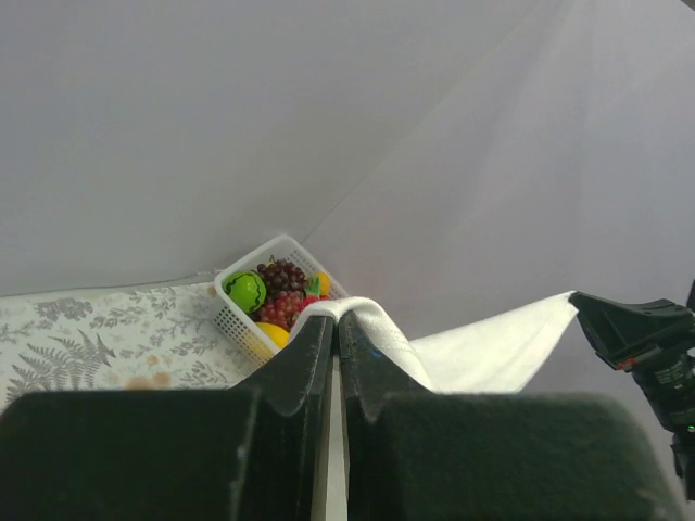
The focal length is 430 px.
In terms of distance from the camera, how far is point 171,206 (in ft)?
2.293

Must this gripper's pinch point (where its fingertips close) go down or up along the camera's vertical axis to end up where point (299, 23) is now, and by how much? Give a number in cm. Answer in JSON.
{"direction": "up", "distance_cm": 33.0}

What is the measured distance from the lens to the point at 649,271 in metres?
0.757

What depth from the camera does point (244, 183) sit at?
0.774m

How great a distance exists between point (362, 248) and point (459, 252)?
243 millimetres

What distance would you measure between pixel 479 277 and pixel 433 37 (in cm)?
48.0

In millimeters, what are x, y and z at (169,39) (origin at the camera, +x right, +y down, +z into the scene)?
(-186, -248, 465)

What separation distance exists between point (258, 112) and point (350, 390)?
0.632 metres

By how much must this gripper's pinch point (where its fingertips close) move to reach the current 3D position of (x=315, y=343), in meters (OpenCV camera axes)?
(-0.004, 0.001, -0.044)

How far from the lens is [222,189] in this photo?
0.748 m

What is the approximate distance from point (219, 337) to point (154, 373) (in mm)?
167

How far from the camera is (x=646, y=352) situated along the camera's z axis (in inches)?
18.32

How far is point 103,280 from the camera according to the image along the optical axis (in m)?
0.745

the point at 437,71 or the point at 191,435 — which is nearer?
the point at 191,435

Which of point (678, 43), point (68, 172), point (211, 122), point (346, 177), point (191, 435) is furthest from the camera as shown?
point (346, 177)

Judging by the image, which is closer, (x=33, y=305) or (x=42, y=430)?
(x=42, y=430)

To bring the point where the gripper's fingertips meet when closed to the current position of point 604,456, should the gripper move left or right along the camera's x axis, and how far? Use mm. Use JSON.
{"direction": "right", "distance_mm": 21}

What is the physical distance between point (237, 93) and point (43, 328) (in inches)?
17.51

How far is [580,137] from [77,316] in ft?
3.071

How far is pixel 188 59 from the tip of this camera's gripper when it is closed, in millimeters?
468

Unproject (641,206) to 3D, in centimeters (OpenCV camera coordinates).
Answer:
(54.2, -10.4, 75.5)

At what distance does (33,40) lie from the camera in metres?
0.390

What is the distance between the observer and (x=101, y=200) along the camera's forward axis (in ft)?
1.957

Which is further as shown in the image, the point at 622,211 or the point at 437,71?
the point at 437,71

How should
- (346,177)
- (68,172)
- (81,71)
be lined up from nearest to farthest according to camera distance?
(81,71), (68,172), (346,177)

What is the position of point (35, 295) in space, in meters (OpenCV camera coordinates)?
(-0.469, 0.048, 0.650)

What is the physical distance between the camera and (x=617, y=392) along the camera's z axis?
0.796 meters
